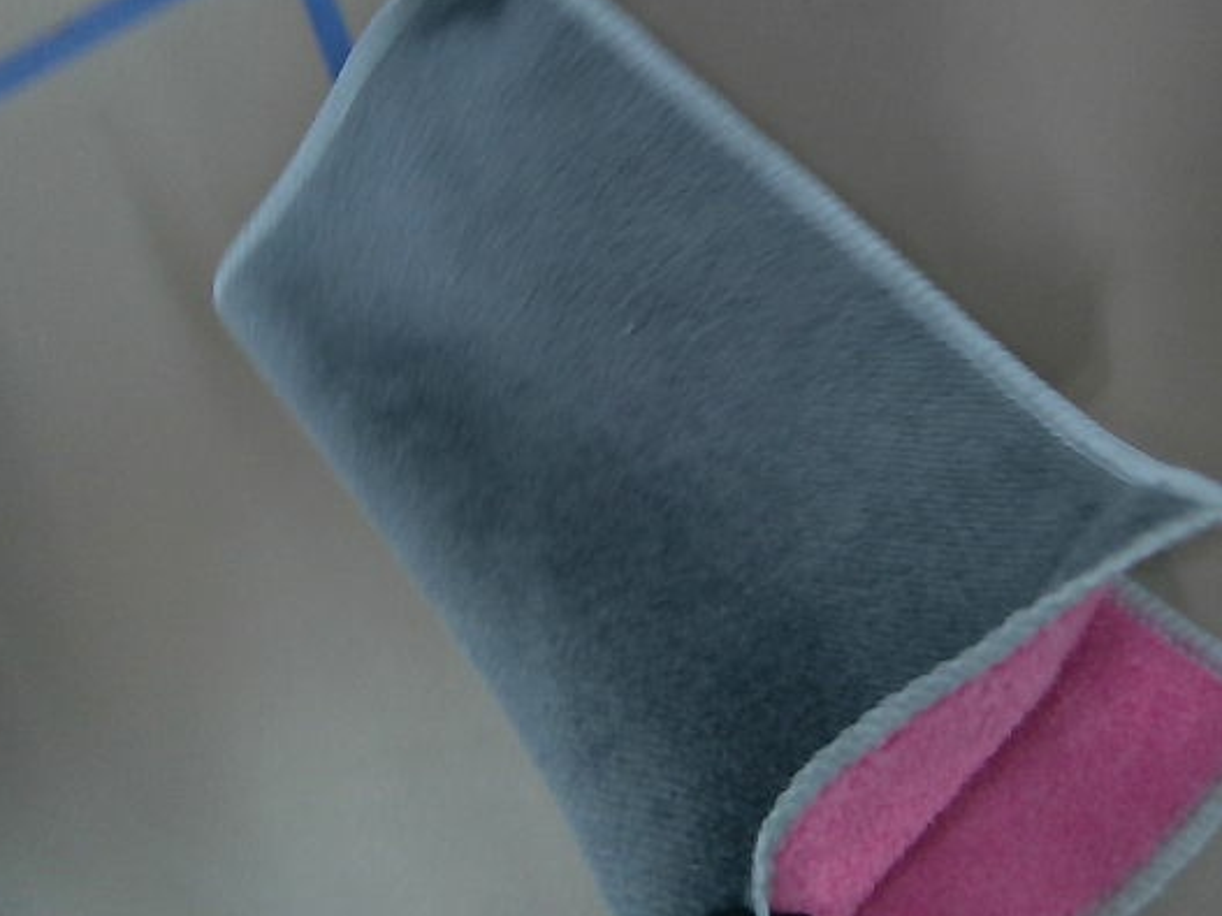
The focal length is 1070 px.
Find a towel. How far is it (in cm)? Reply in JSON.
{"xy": [773, 553], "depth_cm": 23.0}
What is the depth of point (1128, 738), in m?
0.213
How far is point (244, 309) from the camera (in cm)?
29.2
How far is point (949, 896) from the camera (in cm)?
20.2
